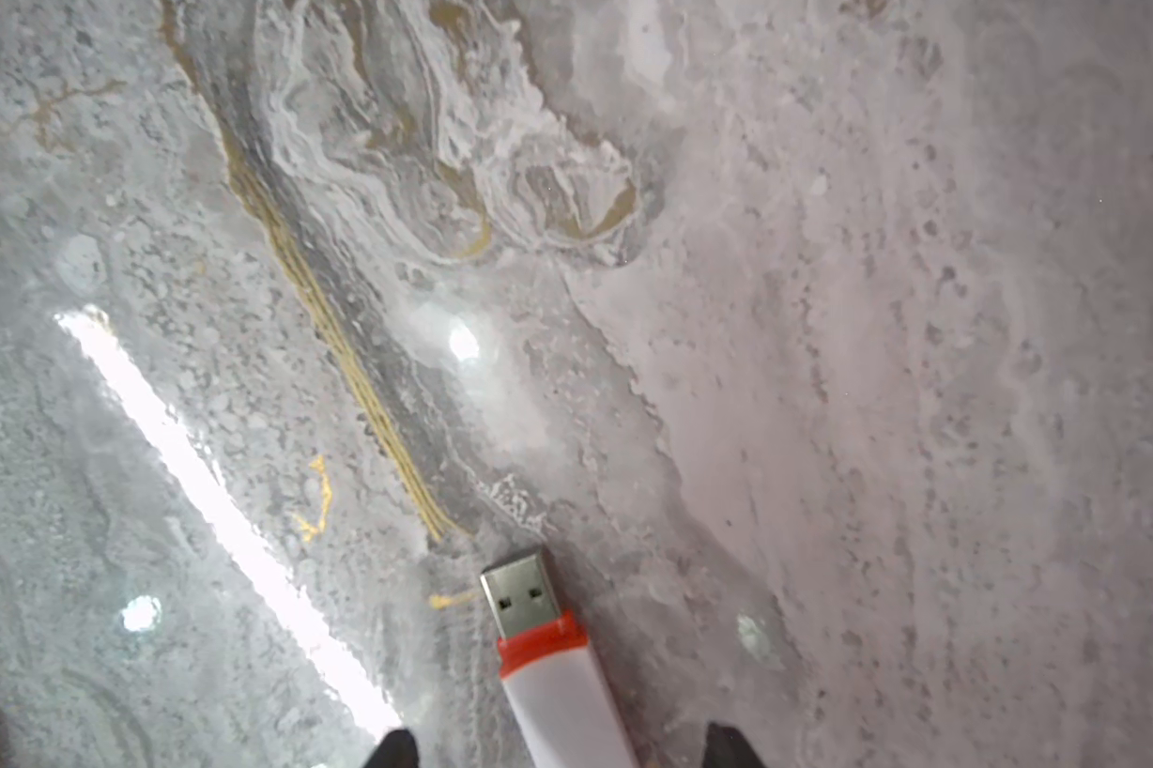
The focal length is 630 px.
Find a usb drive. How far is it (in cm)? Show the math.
Location: (557, 689)
Opposite edges: (519, 726), (608, 690)
Size in the image = √((608 - 519)² + (726 - 690)²) = 96 px
Physical size ≈ 1.8 cm
Depth = focal length · physical size / size in the image = 630 · 1.8 / 96 = 11.8 cm
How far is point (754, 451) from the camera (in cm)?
11.8
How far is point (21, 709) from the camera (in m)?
0.133
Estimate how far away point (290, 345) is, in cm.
12.2
